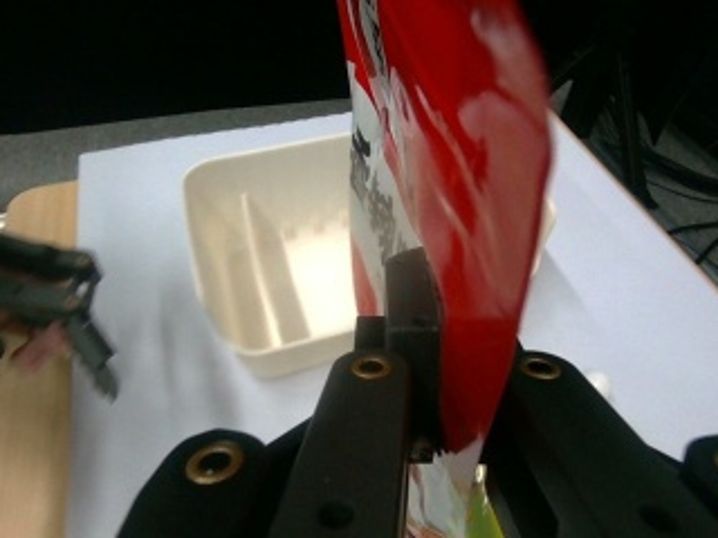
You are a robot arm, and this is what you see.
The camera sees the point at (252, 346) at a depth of 345 mm.
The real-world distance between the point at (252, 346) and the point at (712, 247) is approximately 1374 mm.
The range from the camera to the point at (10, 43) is 1193 mm.
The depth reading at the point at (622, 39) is 1283 mm.
